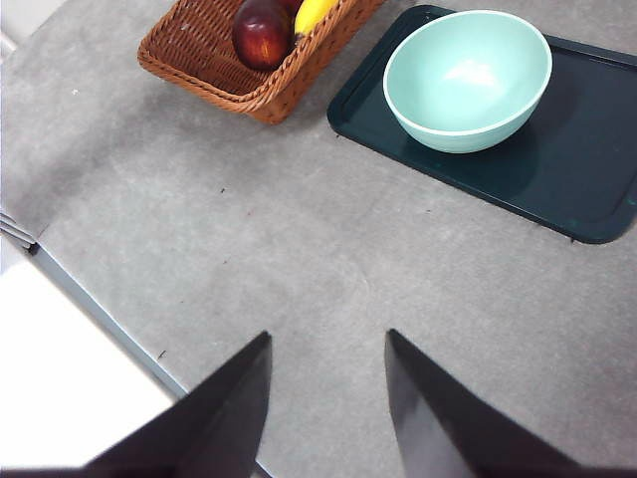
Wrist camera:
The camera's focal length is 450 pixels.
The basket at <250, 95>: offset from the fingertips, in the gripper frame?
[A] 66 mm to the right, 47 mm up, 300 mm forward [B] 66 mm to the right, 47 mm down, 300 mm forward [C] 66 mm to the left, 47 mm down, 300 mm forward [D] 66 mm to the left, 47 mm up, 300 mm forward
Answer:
[D]
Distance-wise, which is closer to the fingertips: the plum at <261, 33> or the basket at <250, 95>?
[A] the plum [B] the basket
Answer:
[B]
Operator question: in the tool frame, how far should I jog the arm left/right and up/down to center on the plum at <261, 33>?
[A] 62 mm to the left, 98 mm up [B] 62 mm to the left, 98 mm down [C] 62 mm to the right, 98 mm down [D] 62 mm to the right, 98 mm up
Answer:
[A]
